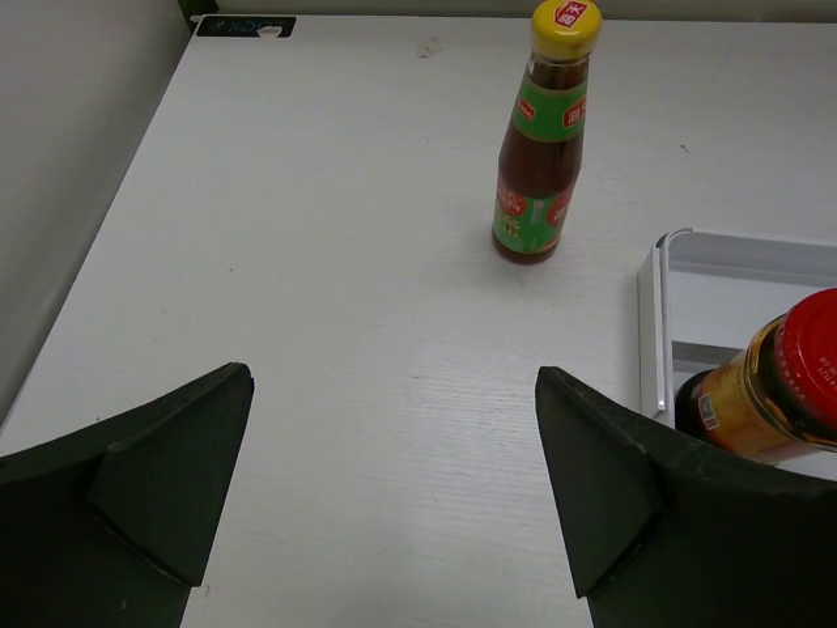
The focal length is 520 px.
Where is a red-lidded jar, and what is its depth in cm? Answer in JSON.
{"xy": [765, 406], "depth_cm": 23.3}
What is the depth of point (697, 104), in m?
0.460
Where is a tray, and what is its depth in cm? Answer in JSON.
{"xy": [710, 287], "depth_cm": 37.2}
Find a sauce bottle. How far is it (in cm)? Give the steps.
Location: (544, 136)
Edge pixels: (510, 122), (582, 137)
Size in pixels = √((582 - 510)² + (137 - 122)²) = 74 px
Physical size ≈ 4.2 cm
Distance from the camera = focal length × physical size / size in pixels = 520 × 4.2 / 74 = 29.5 cm
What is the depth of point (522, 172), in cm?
31.7
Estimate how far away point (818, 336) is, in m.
0.211
